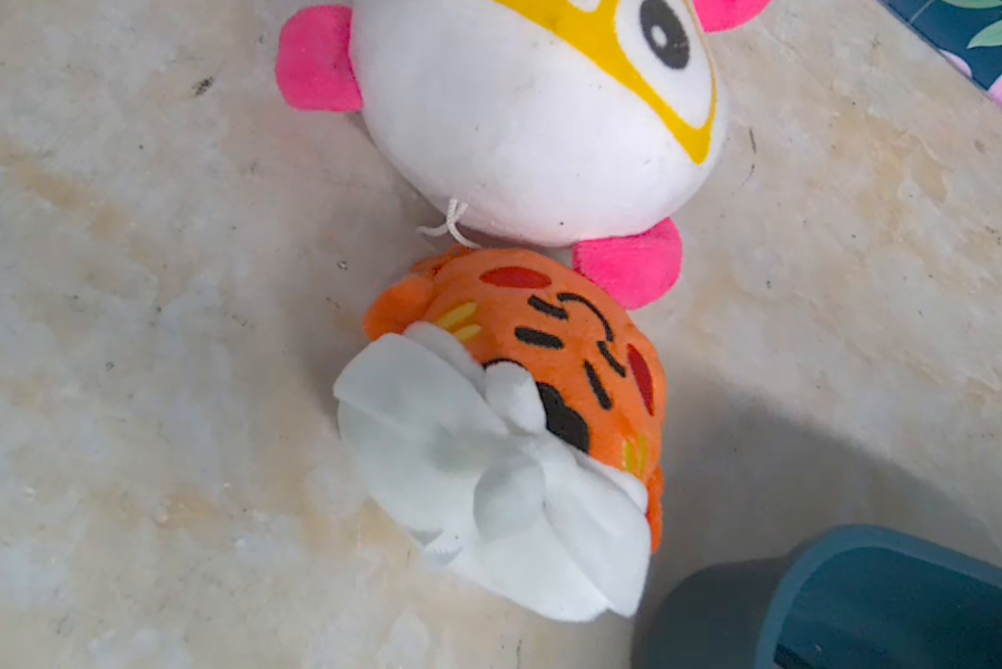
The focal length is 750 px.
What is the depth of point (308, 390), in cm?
22.9
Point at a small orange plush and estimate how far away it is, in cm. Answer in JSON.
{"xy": [523, 308], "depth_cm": 20.4}
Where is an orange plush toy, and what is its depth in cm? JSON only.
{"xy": [501, 396], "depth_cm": 18.0}
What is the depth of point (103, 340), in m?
0.211
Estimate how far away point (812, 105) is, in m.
0.358
